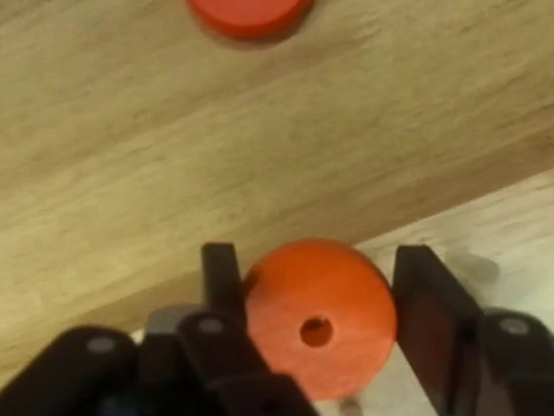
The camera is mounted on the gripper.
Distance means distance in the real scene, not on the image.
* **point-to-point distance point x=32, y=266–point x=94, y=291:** 0.8 inches
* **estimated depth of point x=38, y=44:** 8.1 inches
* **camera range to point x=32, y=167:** 8.2 inches
